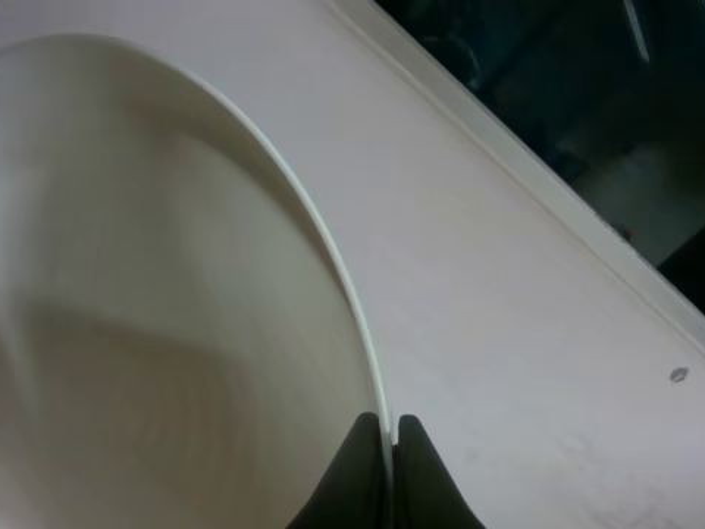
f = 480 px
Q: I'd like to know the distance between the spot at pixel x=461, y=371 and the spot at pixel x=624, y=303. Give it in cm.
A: Roughly 18.2 centimeters.
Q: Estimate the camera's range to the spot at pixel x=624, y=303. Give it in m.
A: Roughly 0.463 meters.
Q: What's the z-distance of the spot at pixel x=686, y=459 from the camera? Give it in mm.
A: Roughly 526 millimeters.
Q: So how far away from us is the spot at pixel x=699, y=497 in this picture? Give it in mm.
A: Roughly 545 millimeters.
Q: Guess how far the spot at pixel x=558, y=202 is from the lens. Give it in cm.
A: Roughly 43.6 centimeters.
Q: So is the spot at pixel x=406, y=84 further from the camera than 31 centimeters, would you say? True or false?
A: True.
